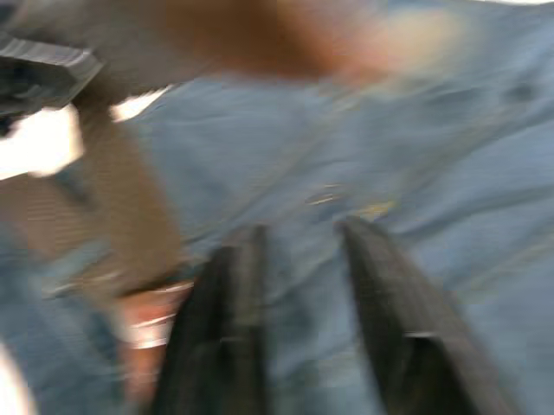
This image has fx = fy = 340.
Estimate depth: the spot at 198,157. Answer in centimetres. 26 centimetres
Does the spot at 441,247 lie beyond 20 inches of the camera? no
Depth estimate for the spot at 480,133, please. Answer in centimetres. 22 centimetres
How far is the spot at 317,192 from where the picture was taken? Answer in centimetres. 22 centimetres
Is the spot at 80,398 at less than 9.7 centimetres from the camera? no
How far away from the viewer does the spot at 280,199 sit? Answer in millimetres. 223 millimetres
